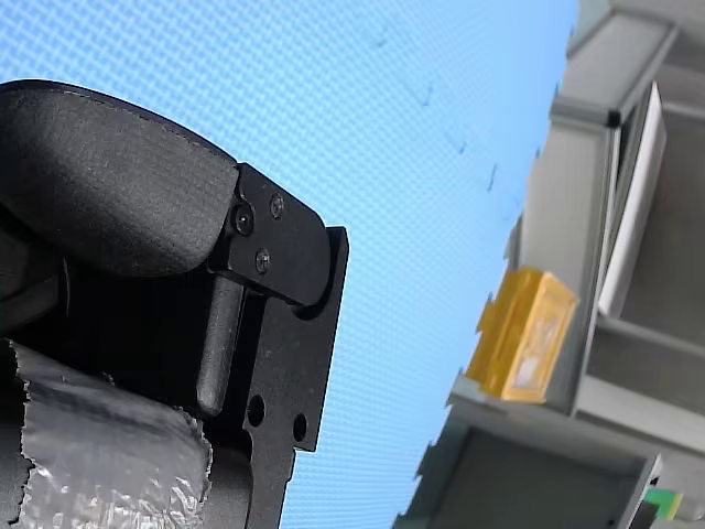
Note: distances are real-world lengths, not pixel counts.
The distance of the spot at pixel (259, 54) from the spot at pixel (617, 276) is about 1.39 metres.
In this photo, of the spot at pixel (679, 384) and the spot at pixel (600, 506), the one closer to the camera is the spot at pixel (600, 506).
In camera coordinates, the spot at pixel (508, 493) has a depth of 1.31 metres.
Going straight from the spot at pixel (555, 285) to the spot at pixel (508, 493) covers 0.38 metres.
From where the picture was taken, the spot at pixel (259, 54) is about 0.27 metres away.
